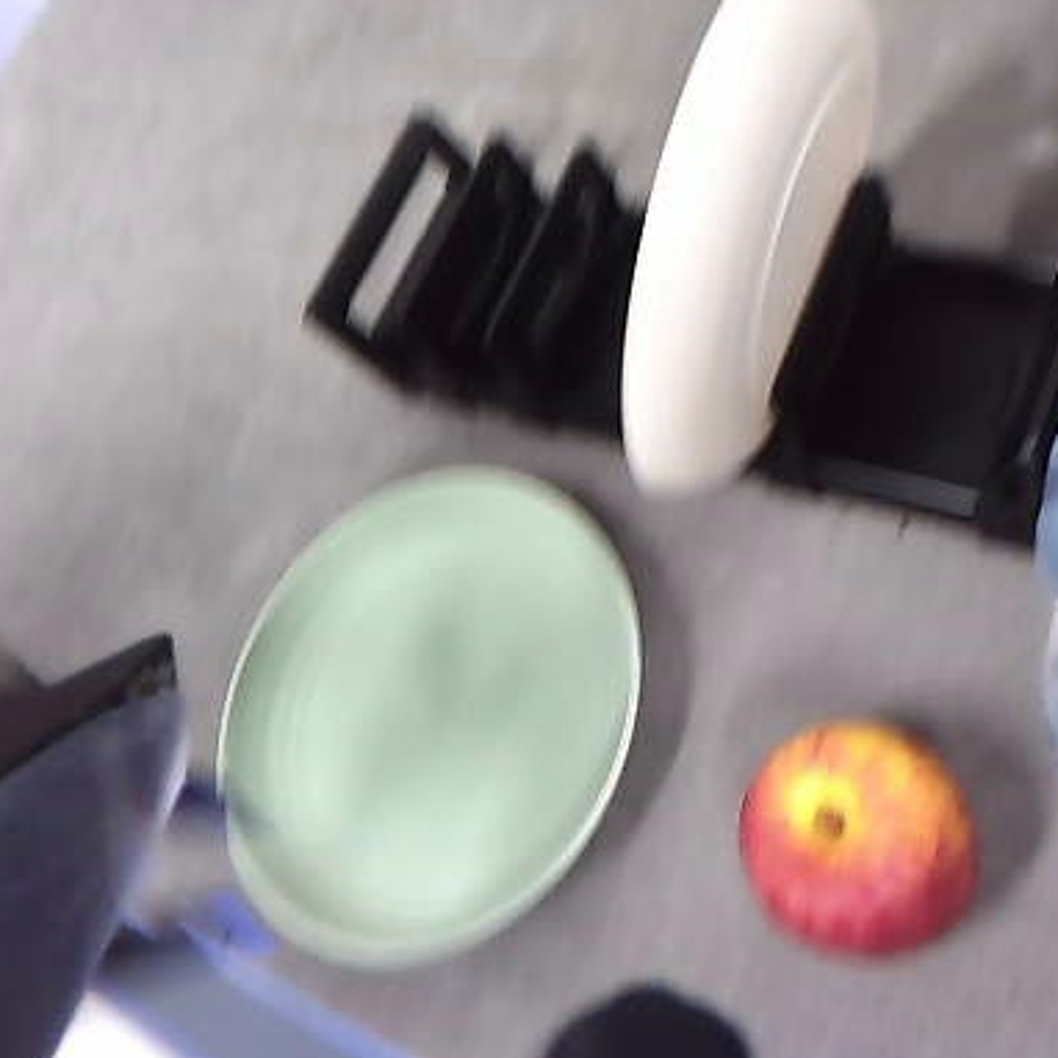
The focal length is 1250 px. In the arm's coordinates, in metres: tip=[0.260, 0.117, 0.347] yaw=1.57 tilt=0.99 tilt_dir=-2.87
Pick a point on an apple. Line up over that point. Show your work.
Apple: at (857, 815)
Where the gripper would land: (1014, 1047)
Error right in the image ≈ -0.031 m
Error up in the image ≈ 0.058 m
Image right, in the arm's axes = (cos(yaw), sin(yaw)) = (cos(1.57), sin(1.57)) = (0.001, 1.000)
Image up, in the arm's axes = (-sin(yaw), cos(yaw)) = (-1.000, 0.001)
Move = error right · image right + error up · image up = -0.031 · (0.001, 1.000) + 0.058 · (-1.000, 0.001) = (-0.058, -0.031) m
New position = tip + move = (0.260, 0.117) + (-0.058, -0.031) = (0.202, 0.086) m
Length of the move = √((-0.058)² + (-0.031)²) = 0.066 m
Lined up before moving (within 0.02 m)? 0.066 ≥ 0.02, so no
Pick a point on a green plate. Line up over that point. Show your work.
Green plate: at (430, 704)
Where the gripper would land: (1014, 1047)
Error right in the image ≈ -0.222 m
Error up in the image ≈ 0.139 m
Image right, in the arm's axes = (cos(yaw), sin(yaw)) = (cos(1.57), sin(1.57)) = (0.001, 1.000)
Image up, in the arm's axes = (-sin(yaw), cos(yaw)) = (-1.000, 0.001)
Move = error right · image right + error up · image up = -0.222 · (0.001, 1.000) + 0.139 · (-1.000, 0.001) = (-0.139, -0.222) m
New position = tip + move = (0.260, 0.117) + (-0.139, -0.222) = (0.121, -0.105) m
Length of the move = √((-0.139)² + (-0.222)²) = 0.262 m
Lined up before moving (within 0.02 m)? 0.262 ≥ 0.02, so no
